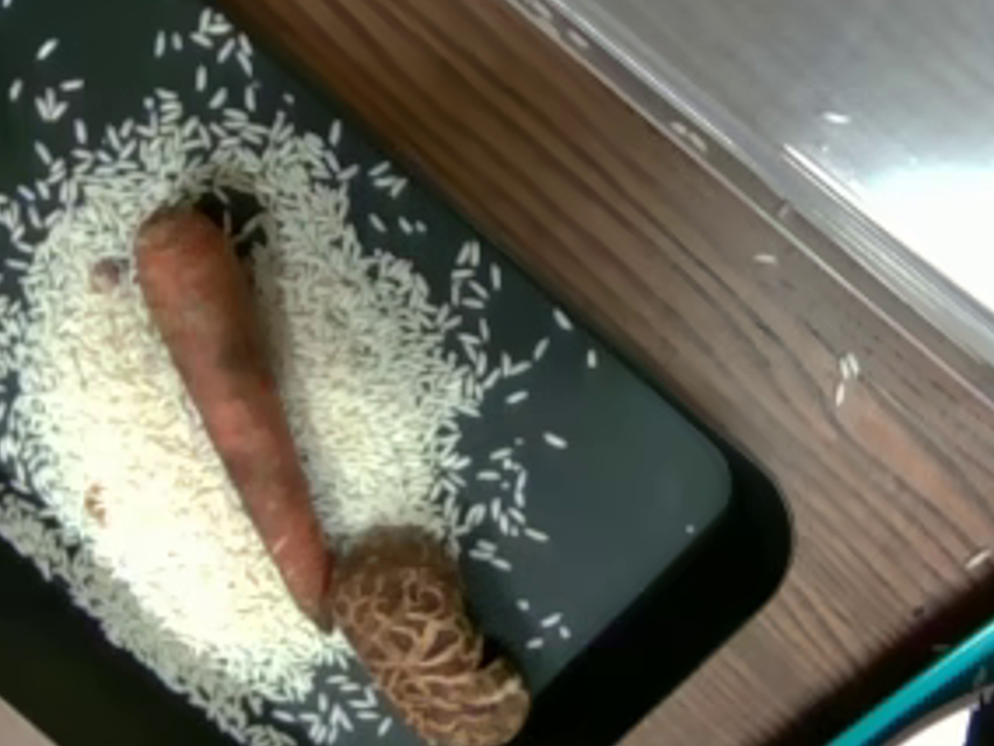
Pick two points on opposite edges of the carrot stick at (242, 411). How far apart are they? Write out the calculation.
Real span ≈ 12.3 cm
Edges: (165, 211), (325, 626)
Span in the image = √((325 - 165)² + (626 - 211)²) = 445 px
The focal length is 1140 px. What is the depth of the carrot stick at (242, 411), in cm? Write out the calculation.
Distance from the camera = focal length · real span / span in the image = 1140 · 12.3 / 445 = 31.5 cm
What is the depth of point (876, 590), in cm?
31.1
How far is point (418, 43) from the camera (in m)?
0.30
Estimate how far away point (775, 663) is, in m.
0.32
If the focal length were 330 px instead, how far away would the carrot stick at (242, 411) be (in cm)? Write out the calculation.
Distance from the camera = focal length · real span / span in the image = 330 · 12.3 / 445 = 9.1 cm
